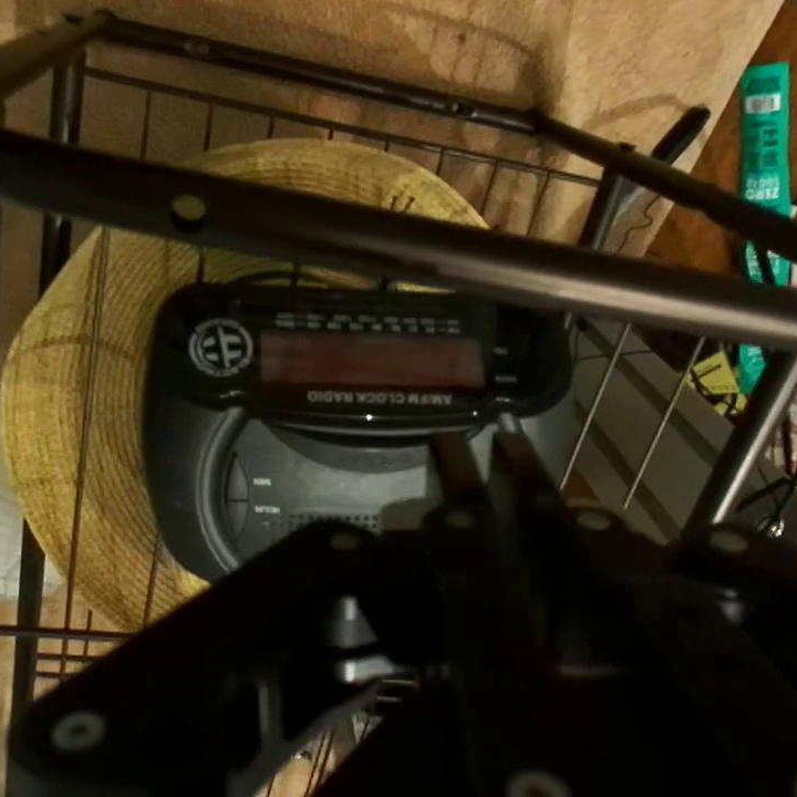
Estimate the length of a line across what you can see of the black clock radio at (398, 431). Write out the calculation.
Physical size ~ 13.7 cm
Endpoints: (142, 431), (575, 431)
Size in pixels = 575 - 142 = 433 px
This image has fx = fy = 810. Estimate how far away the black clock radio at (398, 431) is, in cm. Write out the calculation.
Depth = focal length * physical size / size in pixels = 810 * 13.7 / 433 = 25.6 cm
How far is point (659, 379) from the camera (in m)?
0.508
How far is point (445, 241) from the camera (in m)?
0.174
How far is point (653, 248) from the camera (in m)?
0.638
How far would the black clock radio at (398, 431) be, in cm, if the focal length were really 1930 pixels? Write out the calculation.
Depth = focal length * physical size / size in pixels = 1930 * 13.7 / 433 = 61.1 cm
